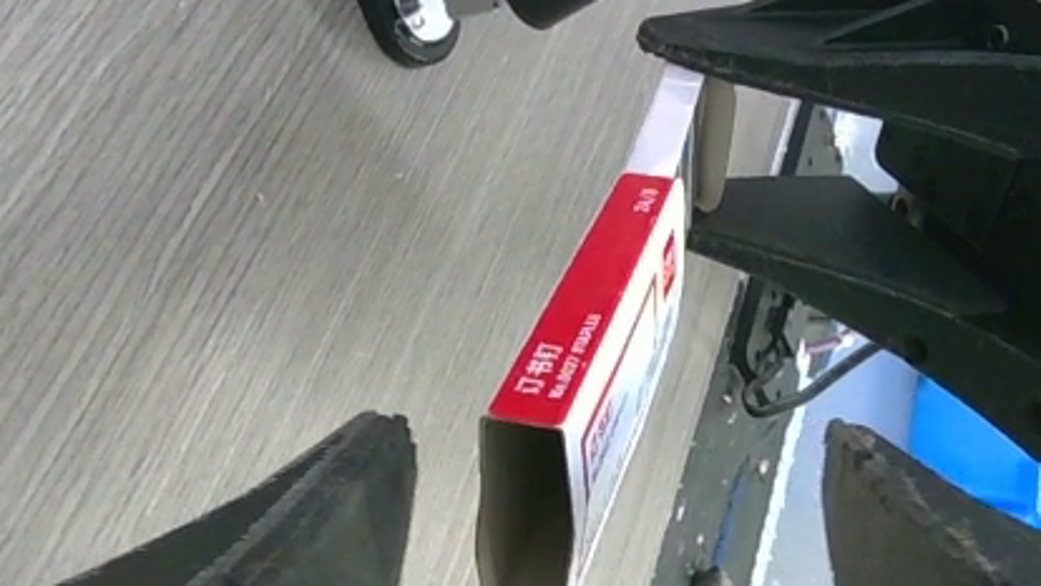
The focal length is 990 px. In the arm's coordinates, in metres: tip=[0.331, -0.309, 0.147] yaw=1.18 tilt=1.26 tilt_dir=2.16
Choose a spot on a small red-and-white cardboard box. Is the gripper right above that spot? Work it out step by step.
Small red-and-white cardboard box: pixel (564, 421)
Going straight down, the gripper lands at: (613, 433)
Offset right in the image ≈ -0.032 m
Offset up in the image ≈ 0.004 m
Image right, in the arm's axes = (cos(yaw), sin(yaw)) = (cos(1.18), sin(1.18)) = (0.381, 0.925)
Image up, in the arm's axes = (-sin(yaw), cos(yaw)) = (-0.925, 0.381)
Move = offset right * image right + offset up * image up = -0.032 * (0.381, 0.925) + 0.004 * (-0.925, 0.381) = (-0.016, -0.028) m
Goal = tip + move = (0.331, -0.309) + (-0.016, -0.028) = (0.315, -0.337) m
Length of the move = sqrt((-0.016)^2 + (-0.028)^2) = 0.032 m
Lined up (within 0.02 m)? 0.032 >= 0.02, so no
